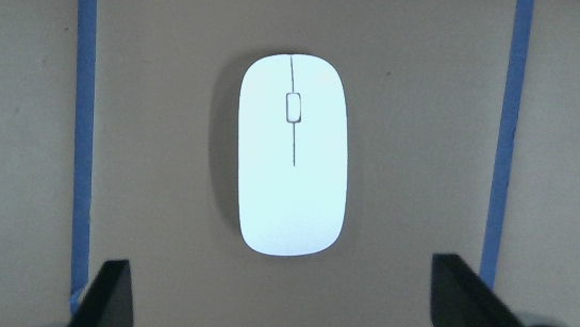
How long is the mouse near (x=293, y=136) in reality? No need to be exact.
=> 105 millimeters
Ignore everything else; how wide is the mouse near (x=293, y=136)? No need to be exact.
=> 55 millimeters
I want to know how far the mouse near (x=293, y=136) is from the camera. No need to be exact.
=> 247 millimeters
